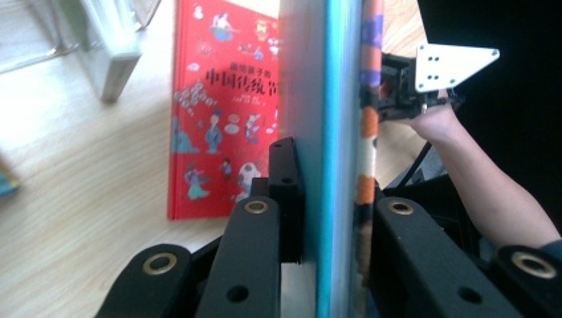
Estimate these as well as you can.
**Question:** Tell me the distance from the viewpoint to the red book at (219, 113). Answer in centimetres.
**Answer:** Approximately 32.1 centimetres.

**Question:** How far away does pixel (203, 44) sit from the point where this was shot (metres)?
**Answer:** Approximately 0.311 metres.

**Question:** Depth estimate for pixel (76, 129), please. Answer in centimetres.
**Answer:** Approximately 25.8 centimetres.

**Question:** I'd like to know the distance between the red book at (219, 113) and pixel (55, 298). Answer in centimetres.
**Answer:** Approximately 22.8 centimetres.

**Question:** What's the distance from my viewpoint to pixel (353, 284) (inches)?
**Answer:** Approximately 2.6 inches.

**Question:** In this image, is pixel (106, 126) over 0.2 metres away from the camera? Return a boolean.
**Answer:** True

